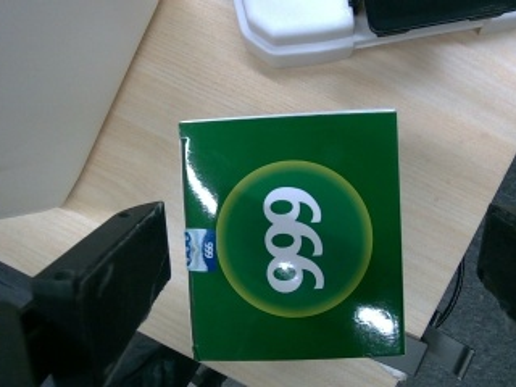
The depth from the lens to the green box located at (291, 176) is 4.7 inches.
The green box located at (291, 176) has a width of 2.9 inches.
